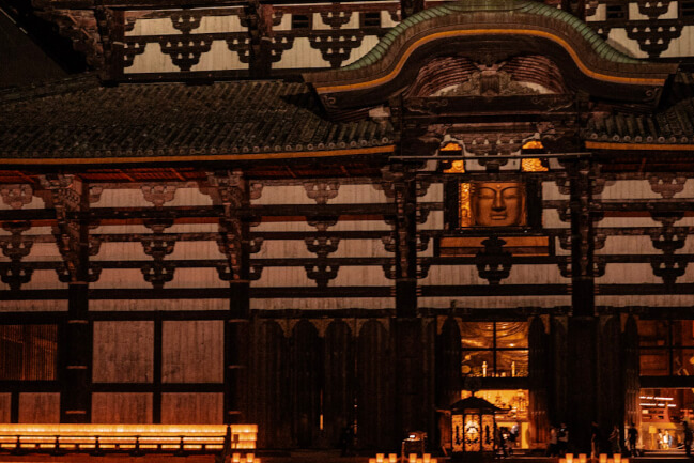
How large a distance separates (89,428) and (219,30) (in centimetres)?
1120

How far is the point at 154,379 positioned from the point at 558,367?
9.95 metres

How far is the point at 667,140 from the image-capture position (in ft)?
98.5

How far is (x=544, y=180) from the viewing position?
32421mm

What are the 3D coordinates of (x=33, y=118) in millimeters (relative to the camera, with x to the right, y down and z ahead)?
(-7979, -2896, 33659)

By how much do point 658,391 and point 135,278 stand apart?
44.4 ft

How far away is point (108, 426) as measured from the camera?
32.7 meters

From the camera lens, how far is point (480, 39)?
30.3 meters

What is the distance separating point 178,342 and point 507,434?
8.52m

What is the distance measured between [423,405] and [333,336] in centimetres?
288

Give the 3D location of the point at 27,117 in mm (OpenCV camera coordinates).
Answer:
(-8172, -2934, 33771)

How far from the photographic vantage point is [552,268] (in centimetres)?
3285

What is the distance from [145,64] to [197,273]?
6.22m

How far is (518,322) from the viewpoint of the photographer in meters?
32.9

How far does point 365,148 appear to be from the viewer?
3042cm

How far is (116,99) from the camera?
34753 mm

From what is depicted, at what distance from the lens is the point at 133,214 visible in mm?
33303

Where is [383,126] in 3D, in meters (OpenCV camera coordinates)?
(0.86, -2.49, 31.99)
